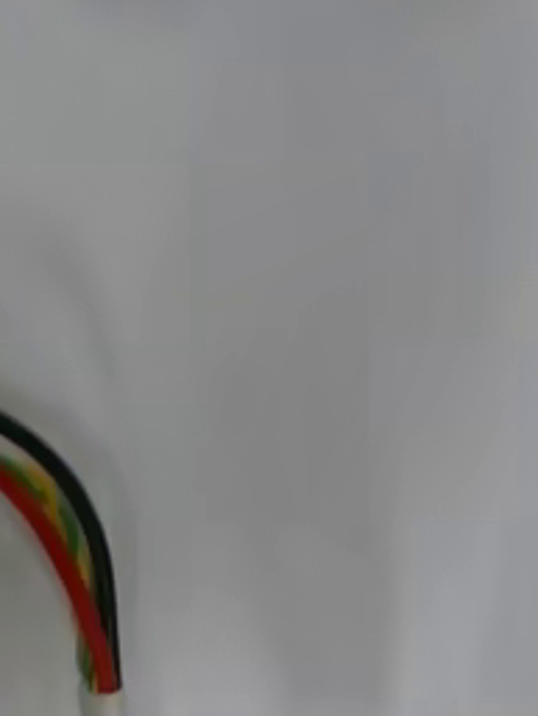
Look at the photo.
pixel (335, 505) camera range (cm)	11.1
measured distance pixel (341, 360) to pixel (302, 96) (cm)	2.5
pixel (483, 583) ↔ pixel (238, 327) distance (cm)	3.7
Distance (pixel (216, 544), pixel (475, 84)) (cm)	5.0
pixel (302, 96) depth from viewpoint (cm)	9.9
